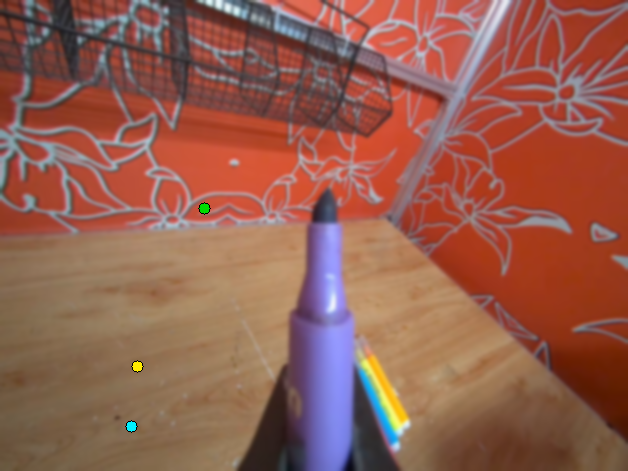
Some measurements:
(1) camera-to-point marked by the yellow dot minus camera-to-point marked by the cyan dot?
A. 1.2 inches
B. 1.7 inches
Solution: B
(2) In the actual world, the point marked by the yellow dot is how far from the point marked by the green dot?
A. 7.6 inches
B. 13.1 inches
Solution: B
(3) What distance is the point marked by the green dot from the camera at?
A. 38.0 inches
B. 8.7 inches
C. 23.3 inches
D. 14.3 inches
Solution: C
